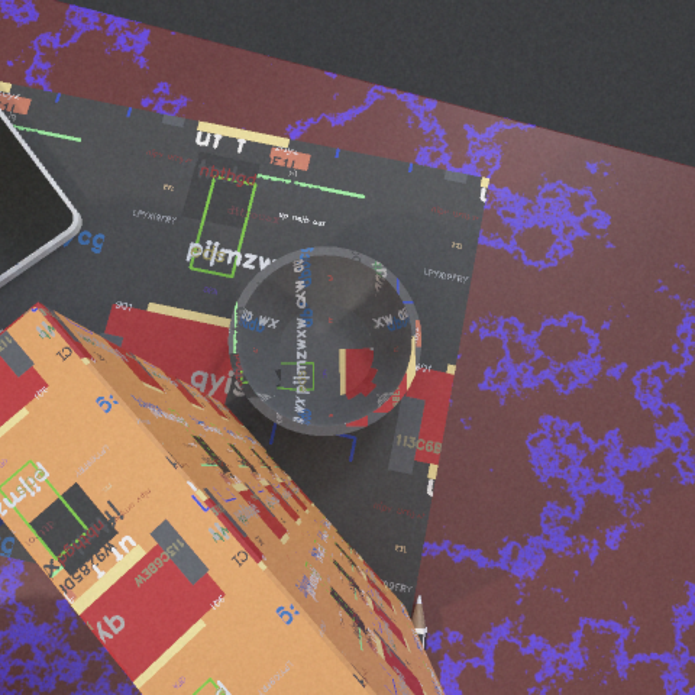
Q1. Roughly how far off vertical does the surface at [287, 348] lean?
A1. 89 degrees

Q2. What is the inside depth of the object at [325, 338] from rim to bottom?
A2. 3.1 centimetres

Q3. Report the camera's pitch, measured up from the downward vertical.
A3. 11 degrees

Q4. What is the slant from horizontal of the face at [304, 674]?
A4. 0 degrees

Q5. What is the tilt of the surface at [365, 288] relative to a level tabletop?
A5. 59 degrees

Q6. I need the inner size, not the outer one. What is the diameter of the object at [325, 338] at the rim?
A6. 8.5 centimetres

